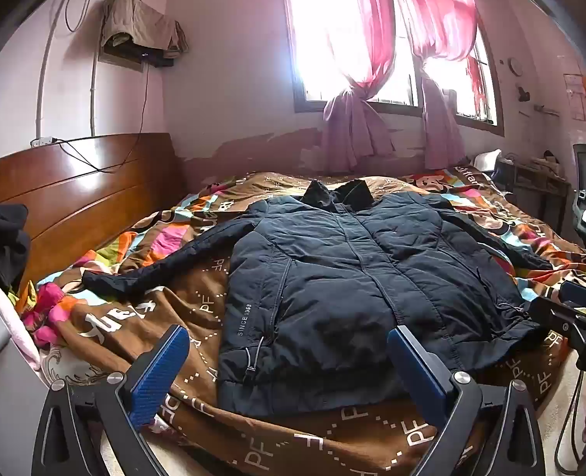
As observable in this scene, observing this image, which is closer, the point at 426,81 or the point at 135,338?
the point at 135,338

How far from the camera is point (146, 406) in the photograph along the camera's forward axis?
0.057 m

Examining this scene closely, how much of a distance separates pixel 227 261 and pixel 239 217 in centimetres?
21.6

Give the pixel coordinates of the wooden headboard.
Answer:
(80, 191)

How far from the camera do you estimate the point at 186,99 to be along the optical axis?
1.337m

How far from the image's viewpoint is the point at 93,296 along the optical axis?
0.348m

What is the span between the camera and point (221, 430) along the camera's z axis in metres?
0.168

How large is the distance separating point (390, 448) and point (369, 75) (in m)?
1.712

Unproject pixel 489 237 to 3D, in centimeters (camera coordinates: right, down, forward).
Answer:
(46.8, -1.4, 42.7)

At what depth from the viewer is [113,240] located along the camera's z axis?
2.656ft

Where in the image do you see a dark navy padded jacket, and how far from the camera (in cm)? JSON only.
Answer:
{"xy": [351, 268], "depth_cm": 37.1}

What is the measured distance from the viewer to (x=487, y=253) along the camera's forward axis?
0.371 meters

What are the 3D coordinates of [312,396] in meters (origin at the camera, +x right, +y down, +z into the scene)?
(0.019, 0.150, 0.190)

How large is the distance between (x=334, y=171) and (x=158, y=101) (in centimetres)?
130.4

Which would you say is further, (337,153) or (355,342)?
(337,153)

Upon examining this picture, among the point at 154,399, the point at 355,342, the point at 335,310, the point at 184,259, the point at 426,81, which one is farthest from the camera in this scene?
the point at 426,81

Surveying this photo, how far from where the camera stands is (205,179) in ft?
5.122

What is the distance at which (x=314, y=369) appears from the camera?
20.9 cm

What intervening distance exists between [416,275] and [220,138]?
4.928ft

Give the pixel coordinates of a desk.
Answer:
(536,179)
